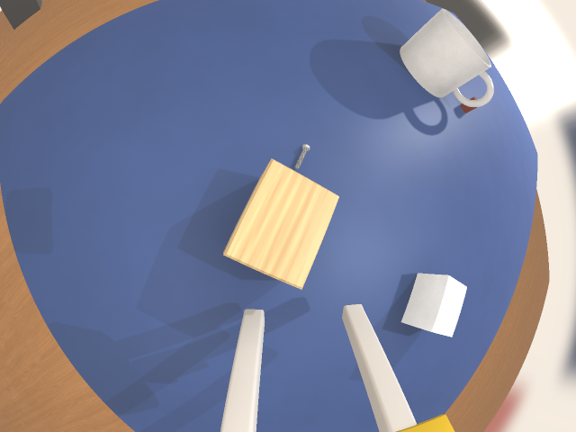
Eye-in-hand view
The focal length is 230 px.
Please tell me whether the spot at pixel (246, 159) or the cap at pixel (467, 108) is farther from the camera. The cap at pixel (467, 108).
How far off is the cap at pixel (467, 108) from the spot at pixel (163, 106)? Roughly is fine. 378 mm.
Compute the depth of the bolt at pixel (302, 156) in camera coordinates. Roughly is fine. 150 mm.
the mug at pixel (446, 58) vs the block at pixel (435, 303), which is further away The mug.
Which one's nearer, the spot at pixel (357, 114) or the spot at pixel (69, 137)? The spot at pixel (69, 137).
